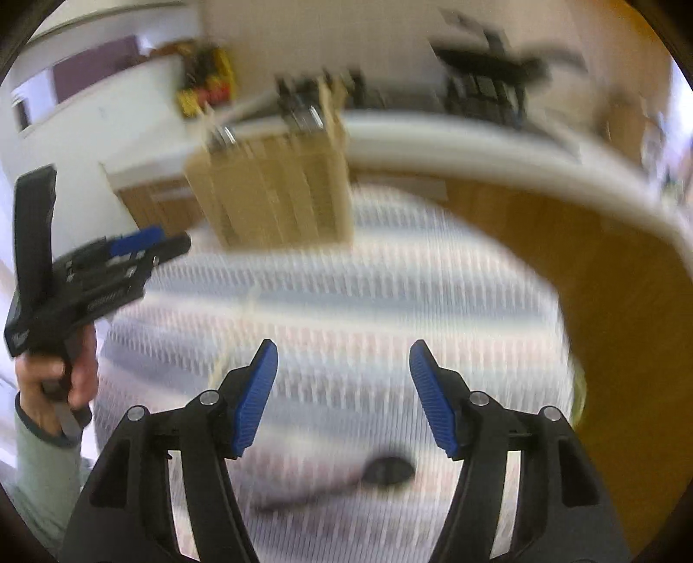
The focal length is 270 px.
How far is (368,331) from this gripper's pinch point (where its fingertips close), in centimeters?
13.9

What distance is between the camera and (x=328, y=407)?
0.221 metres

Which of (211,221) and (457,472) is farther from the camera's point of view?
(211,221)

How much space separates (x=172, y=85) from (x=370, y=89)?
0.627 metres

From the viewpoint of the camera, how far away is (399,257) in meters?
0.323

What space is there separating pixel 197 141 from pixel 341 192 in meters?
0.373

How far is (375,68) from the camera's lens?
0.666 meters

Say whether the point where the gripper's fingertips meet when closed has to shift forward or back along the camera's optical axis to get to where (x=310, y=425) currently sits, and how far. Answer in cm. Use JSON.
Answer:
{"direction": "forward", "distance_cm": 8.2}

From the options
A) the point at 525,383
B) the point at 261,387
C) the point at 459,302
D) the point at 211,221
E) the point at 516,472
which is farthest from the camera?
the point at 211,221

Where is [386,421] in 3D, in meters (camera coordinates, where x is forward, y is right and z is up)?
(0.209, 0.036, -0.122)

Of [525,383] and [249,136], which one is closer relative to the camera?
[525,383]

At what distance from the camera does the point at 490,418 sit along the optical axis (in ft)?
0.213

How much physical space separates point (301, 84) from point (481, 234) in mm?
555

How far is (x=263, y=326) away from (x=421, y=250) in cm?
21.1

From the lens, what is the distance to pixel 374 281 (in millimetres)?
304

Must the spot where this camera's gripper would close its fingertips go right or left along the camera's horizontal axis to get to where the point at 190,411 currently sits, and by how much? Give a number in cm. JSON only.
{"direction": "left", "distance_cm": 5.0}

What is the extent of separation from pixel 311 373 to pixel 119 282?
185 mm

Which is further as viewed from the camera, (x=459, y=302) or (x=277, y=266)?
(x=277, y=266)

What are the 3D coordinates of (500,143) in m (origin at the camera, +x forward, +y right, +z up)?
(0.327, 0.245, 0.219)

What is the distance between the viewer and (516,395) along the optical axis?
0.668ft

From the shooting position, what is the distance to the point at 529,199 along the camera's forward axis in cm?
36.7

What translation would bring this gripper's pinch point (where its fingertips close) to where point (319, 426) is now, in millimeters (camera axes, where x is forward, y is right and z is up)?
(82, -24, -92)

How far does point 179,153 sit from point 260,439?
0.489 meters

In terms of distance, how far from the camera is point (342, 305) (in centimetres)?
28.8

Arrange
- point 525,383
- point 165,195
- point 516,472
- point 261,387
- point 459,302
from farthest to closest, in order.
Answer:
point 165,195 → point 459,302 → point 525,383 → point 516,472 → point 261,387

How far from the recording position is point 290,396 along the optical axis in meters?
0.230

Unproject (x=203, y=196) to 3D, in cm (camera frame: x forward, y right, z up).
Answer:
(26.9, -16.6, 10.0)
